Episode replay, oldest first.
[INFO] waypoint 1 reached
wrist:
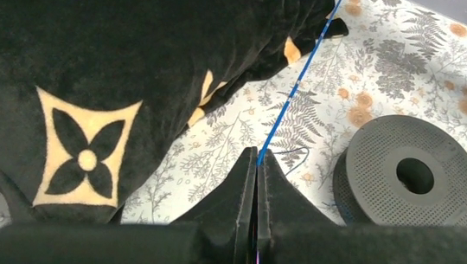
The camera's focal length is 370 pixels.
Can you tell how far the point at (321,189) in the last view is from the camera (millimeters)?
About 557 mm
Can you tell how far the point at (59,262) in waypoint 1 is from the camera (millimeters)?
About 34 mm
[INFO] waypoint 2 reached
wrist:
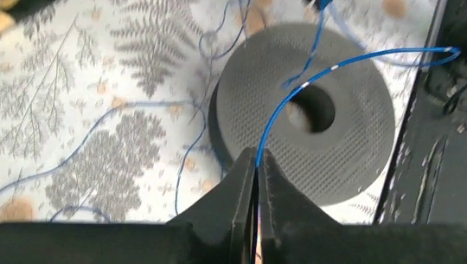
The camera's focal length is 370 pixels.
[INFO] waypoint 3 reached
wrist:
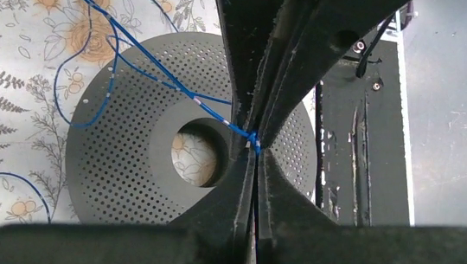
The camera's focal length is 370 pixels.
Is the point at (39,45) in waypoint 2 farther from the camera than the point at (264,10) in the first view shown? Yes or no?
No
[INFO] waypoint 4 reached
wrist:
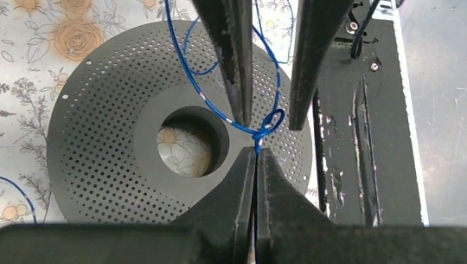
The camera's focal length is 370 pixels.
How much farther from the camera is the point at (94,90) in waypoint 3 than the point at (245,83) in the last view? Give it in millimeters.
149 mm
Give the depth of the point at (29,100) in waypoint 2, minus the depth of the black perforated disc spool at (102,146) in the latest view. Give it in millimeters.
129 mm
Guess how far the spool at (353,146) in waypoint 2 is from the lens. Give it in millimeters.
About 385 mm
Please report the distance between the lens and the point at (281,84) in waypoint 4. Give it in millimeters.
About 318 mm
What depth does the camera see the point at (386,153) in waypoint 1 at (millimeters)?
About 518 mm
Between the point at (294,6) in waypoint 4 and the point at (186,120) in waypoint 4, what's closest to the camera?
The point at (186,120) in waypoint 4
